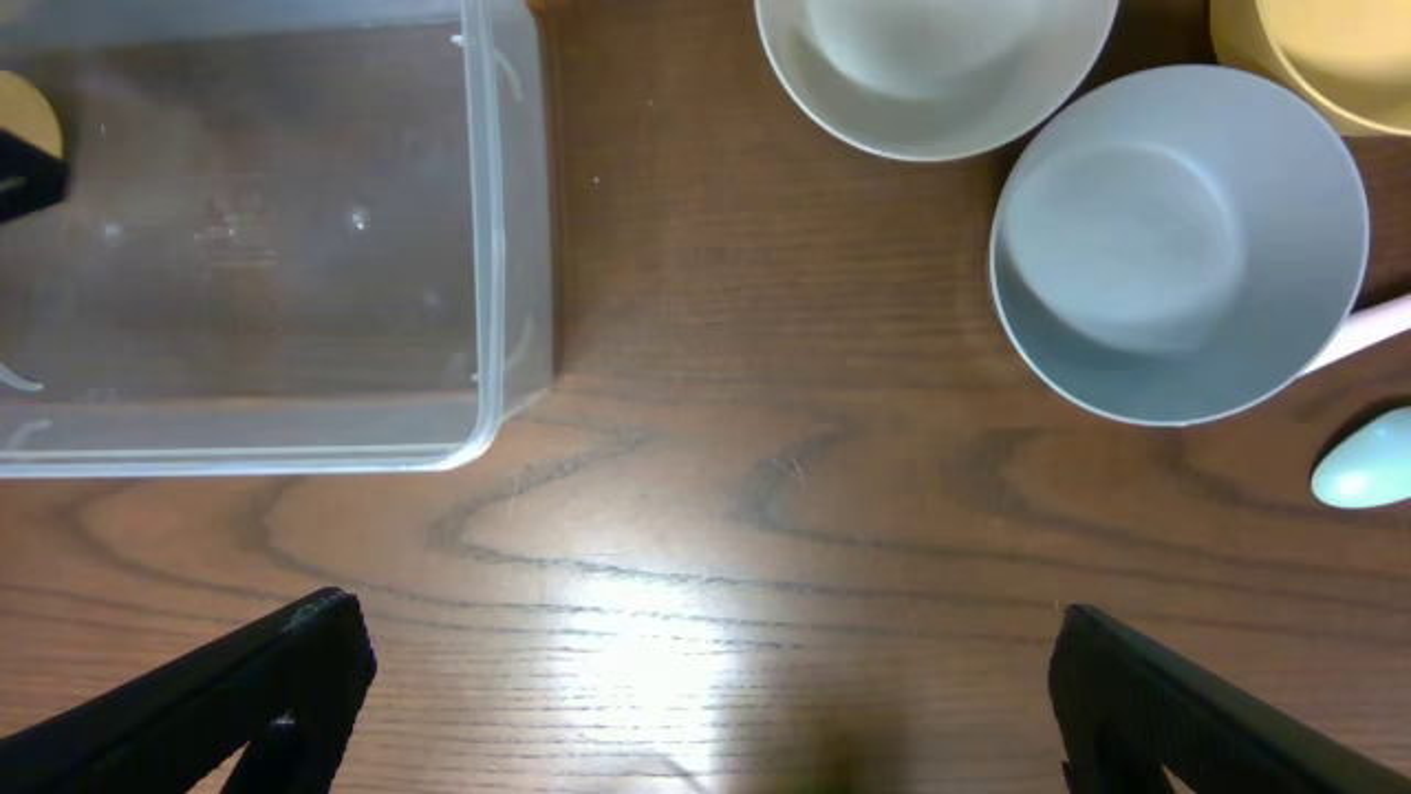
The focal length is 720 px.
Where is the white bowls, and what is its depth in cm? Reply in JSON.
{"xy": [1178, 245], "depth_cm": 27.9}
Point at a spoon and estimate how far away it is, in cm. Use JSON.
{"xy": [1370, 466], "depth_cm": 27.5}
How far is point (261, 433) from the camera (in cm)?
32.6
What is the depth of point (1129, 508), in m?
0.294
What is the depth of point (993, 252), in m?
0.250
